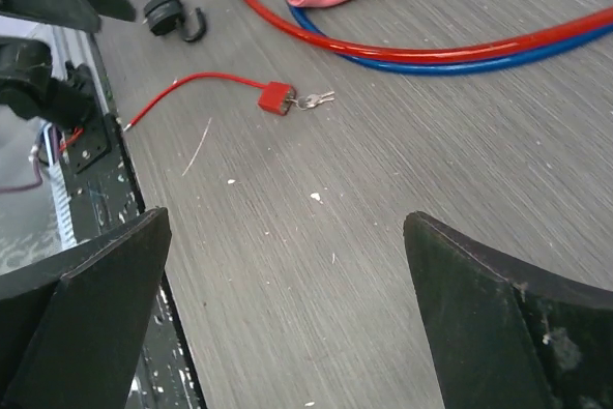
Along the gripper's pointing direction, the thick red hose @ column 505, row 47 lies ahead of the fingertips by 231 mm.
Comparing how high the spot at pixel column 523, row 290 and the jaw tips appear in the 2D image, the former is lower.
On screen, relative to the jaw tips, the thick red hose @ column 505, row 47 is higher.
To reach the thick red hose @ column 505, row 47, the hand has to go right.
